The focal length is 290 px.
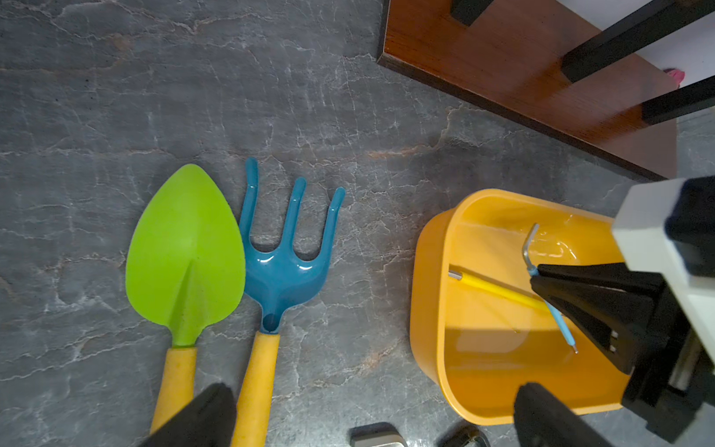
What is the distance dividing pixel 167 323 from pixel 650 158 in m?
0.57

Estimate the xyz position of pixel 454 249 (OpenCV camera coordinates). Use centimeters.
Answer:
(9.4, 2.4, 28.0)

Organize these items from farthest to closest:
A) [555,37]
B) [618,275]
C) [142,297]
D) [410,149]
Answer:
[555,37] > [410,149] > [142,297] > [618,275]

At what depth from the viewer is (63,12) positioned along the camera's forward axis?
0.20 meters

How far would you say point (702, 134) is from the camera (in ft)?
1.56

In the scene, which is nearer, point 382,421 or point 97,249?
point 97,249

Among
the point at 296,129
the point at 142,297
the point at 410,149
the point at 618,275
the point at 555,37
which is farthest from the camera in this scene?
the point at 555,37

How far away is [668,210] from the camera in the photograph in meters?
0.11

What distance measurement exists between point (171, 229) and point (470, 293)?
0.25 meters

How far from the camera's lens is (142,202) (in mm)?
206

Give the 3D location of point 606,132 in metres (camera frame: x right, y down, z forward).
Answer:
(0.310, -0.105, 0.357)

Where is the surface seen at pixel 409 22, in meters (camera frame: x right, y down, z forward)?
(0.048, -0.171, 0.272)

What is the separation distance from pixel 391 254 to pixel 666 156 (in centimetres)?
44.0

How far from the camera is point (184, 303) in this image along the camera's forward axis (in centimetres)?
20.3

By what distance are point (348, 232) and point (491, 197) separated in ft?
0.39

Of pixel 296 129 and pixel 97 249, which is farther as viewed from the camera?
pixel 296 129

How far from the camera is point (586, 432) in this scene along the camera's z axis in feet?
0.22

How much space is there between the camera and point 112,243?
0.652 ft

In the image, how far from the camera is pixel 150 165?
0.688 ft

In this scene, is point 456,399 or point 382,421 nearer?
point 456,399

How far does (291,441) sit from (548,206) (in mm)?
270

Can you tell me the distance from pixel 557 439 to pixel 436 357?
5.11 inches

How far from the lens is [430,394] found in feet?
0.86
